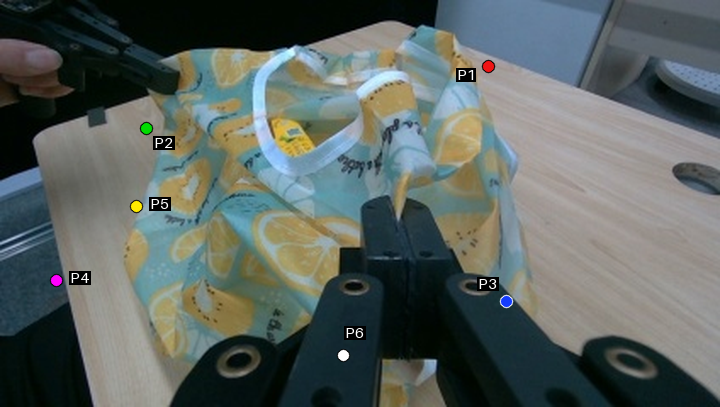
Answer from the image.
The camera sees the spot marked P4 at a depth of 1.04m.
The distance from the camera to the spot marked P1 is 0.54m.
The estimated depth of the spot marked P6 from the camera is 0.05m.
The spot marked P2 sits 0.46m from the camera.
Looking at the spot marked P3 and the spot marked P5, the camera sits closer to the spot marked P3.
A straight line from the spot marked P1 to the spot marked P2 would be 0.47m long.
